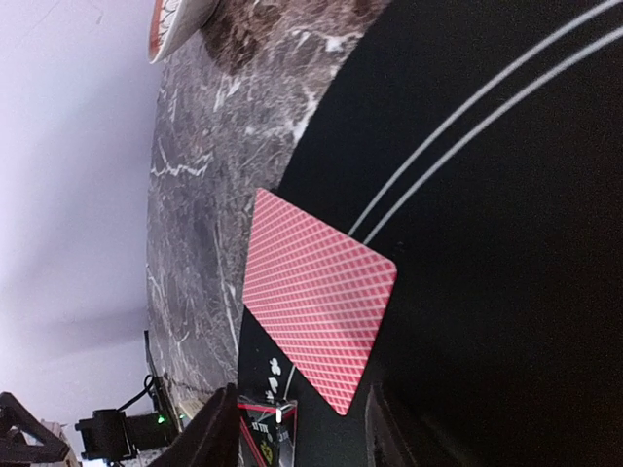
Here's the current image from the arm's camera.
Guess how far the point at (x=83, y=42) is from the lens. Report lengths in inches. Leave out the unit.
14.2
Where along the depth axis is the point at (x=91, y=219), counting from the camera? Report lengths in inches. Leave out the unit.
18.4
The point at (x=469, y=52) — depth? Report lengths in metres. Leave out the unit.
0.066
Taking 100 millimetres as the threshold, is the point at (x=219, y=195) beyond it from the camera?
Yes
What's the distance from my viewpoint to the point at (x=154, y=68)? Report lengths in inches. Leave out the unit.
17.0
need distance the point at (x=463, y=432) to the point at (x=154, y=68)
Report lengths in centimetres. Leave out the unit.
54.6
